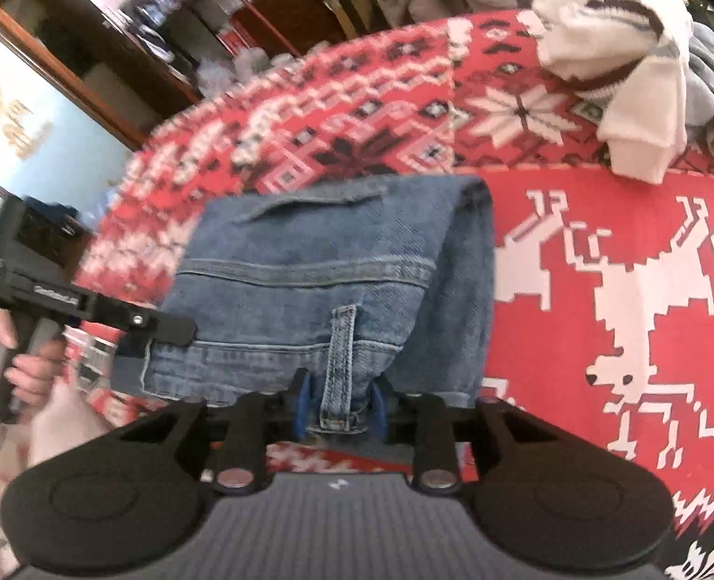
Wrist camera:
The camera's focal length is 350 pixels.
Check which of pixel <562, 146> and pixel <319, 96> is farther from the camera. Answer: Pixel <319, 96>.
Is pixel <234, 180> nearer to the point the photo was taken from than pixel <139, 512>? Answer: No.
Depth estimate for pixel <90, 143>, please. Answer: 136.4 cm.
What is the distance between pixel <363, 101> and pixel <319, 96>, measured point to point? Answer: 10.8 cm.
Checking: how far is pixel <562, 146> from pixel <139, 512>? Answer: 32.2 cm.
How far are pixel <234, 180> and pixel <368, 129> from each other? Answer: 20.8 cm.
